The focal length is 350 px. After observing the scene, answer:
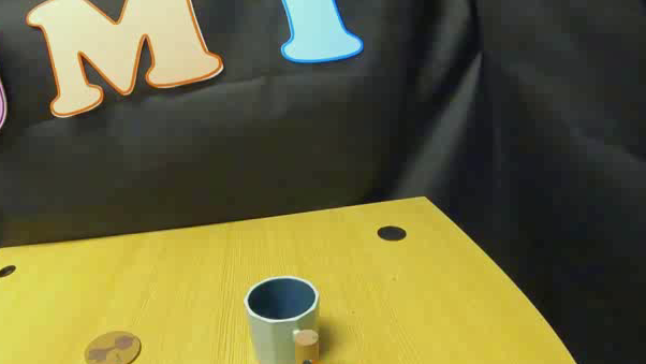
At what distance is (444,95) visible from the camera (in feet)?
2.447

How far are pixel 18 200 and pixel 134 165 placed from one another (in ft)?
1.026

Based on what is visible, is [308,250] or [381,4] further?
[381,4]

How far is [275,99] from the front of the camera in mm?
659

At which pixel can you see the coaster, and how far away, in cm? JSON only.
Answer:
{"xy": [112, 351], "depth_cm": 33.5}

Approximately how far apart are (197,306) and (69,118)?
496 millimetres

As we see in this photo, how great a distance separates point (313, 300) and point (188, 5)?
24.50 inches

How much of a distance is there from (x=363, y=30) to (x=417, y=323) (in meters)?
0.607

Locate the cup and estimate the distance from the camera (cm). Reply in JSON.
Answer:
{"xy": [282, 323], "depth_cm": 29.2}

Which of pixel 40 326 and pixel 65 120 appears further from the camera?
pixel 65 120

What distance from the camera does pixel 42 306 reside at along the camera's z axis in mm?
402

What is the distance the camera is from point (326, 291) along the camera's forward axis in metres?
0.463

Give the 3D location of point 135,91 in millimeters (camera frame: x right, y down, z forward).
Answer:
(-344, -211, 577)

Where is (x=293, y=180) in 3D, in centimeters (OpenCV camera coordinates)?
(-6.1, -0.2, 71.6)

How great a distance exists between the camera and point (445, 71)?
2.380 feet

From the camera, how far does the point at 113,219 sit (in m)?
0.642

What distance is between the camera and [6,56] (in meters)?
0.436

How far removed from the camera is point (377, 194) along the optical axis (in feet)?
2.559

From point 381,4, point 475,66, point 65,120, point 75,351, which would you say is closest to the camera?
point 75,351
